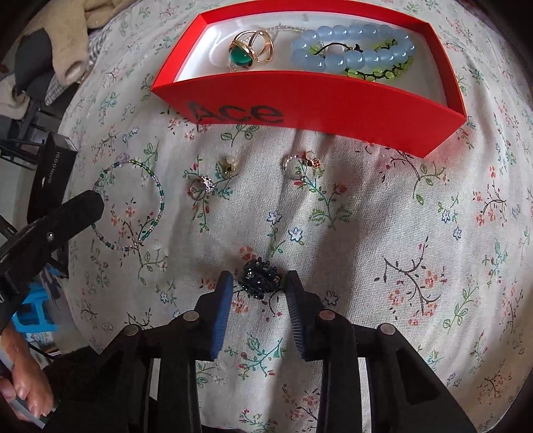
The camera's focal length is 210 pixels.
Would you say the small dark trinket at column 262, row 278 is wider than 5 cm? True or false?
False

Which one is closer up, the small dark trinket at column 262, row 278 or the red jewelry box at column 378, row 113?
The red jewelry box

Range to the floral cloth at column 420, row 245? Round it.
Approx. 10 cm

